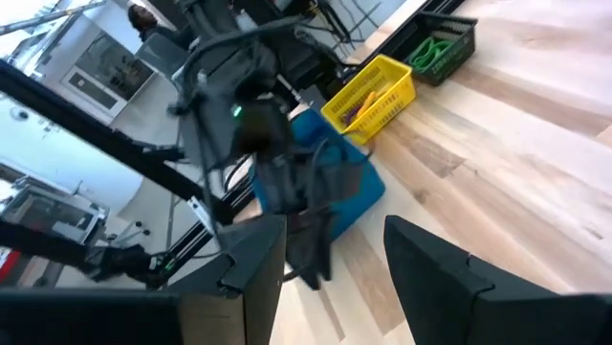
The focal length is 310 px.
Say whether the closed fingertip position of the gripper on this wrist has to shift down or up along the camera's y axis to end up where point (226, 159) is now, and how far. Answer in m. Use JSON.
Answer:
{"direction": "up", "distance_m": 0.031}

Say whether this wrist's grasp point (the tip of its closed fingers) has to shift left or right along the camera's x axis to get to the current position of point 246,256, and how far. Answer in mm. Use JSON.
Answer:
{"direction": "left", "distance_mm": 25}

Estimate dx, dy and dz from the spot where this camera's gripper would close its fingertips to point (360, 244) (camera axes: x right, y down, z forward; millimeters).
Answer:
(67, 82, 336)

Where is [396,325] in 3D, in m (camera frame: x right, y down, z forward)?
(0.103, 0.172, 0.351)

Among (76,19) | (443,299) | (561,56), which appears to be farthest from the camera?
(76,19)

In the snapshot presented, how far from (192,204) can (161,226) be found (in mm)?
2820

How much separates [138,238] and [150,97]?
212.7 centimetres

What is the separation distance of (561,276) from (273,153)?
0.965 ft

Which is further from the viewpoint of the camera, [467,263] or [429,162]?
[429,162]

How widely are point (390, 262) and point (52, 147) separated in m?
4.44

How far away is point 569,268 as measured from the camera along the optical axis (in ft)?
0.92

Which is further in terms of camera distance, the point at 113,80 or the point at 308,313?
the point at 113,80

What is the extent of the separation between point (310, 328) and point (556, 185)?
340mm

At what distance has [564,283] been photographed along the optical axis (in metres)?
0.28

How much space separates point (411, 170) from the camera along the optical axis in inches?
18.09

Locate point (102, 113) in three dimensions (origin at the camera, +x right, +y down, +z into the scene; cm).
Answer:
(-290.5, -86.9, 439.4)

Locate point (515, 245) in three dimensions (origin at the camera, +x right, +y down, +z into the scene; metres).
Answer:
(0.218, 0.074, 0.318)

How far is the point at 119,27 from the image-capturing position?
160.53 inches

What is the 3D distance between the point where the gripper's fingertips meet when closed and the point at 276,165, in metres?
0.22

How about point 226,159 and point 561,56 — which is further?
point 561,56

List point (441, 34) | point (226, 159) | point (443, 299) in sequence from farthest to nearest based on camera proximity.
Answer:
point (441, 34)
point (226, 159)
point (443, 299)

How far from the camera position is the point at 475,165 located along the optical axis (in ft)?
1.30

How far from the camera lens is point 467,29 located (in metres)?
0.49

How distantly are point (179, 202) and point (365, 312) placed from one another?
3172 mm

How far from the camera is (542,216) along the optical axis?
31.8 centimetres

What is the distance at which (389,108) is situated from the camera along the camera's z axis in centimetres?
53.0

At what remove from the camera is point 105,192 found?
3.68 metres
